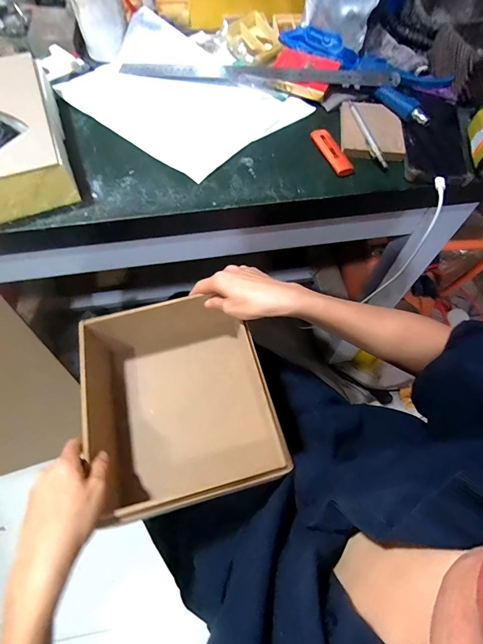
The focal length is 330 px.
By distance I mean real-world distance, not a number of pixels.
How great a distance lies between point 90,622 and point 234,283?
91.4 centimetres

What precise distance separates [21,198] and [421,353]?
0.48 metres

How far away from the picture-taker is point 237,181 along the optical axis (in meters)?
0.42

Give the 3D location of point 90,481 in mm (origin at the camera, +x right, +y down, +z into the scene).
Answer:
(-150, 158, 331)

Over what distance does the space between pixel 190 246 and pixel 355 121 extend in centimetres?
28.7

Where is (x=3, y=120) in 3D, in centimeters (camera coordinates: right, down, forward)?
(-28.4, -24.0, 39.6)

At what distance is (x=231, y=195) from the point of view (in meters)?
0.41

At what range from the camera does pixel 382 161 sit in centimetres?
41.4

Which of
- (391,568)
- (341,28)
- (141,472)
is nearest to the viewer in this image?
(391,568)

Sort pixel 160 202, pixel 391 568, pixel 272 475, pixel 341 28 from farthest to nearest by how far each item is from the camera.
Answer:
pixel 341 28
pixel 160 202
pixel 272 475
pixel 391 568

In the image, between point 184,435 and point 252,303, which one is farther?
point 184,435

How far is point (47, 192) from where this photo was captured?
1.233ft

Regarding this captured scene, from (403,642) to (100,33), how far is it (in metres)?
0.75

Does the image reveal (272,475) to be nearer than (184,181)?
Yes

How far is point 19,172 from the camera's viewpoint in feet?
1.13

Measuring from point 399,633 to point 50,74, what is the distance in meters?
0.73

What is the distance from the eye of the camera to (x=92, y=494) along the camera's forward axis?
0.32 meters

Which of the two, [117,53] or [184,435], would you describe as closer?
[184,435]

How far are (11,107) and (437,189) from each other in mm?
521

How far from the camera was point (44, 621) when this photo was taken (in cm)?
25.6

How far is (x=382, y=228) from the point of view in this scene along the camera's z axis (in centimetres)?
50.9

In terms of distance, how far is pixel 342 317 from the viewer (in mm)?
395

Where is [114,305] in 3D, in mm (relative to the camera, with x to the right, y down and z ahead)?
(-395, -52, 1033)
